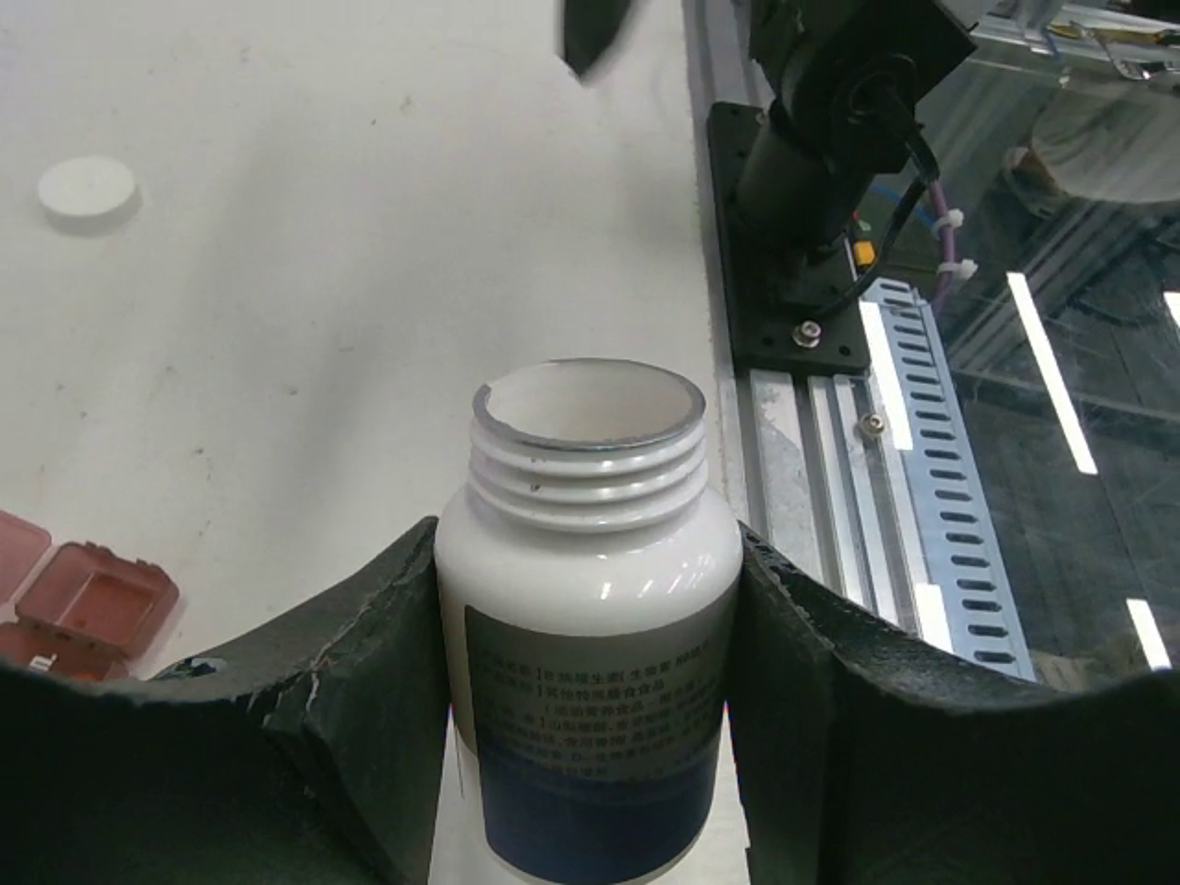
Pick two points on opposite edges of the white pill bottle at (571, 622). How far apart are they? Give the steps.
Physical span ≈ 4.4 cm
Edge pixels: (445, 622), (731, 622)
Apparent span = 731 − 445 = 286 px
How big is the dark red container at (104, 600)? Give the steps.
Physical span ≈ 4.0 cm
Edge pixels: (40, 574), (162, 621)
Apparent span = √((162 − 40)² + (621 − 574)²) = 131 px
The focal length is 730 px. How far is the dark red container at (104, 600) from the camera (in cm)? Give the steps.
Distance = focal length × physical span / apparent span = 730 × 4.0 / 131 = 22.3 cm
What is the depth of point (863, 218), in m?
0.430
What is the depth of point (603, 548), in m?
0.102
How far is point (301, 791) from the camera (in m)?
0.068
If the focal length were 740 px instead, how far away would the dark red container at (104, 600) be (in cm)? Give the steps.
Distance = focal length × physical span / apparent span = 740 × 4.0 / 131 = 22.6 cm
